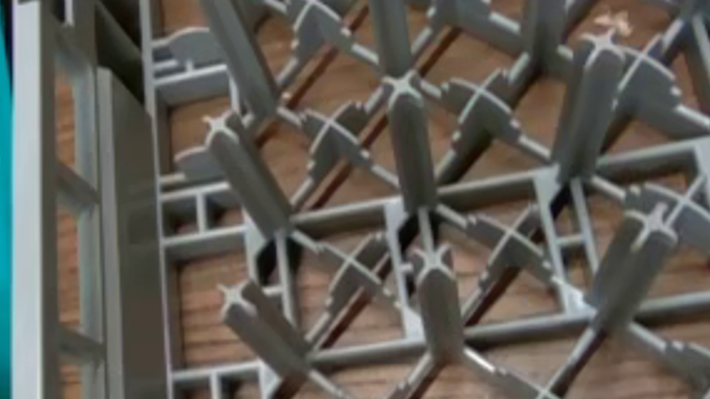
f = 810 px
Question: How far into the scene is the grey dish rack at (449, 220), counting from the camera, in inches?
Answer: Somewhere near 11.7 in.

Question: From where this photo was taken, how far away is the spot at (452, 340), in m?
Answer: The camera is 0.258 m from the spot at (452, 340).

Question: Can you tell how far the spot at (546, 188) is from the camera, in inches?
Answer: The depth is 11.5 in.

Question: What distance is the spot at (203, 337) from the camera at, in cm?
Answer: The camera is 30.5 cm from the spot at (203, 337).

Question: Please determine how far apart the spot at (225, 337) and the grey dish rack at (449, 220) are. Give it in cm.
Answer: roughly 9.4 cm

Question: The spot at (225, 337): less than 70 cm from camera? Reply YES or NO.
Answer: YES.

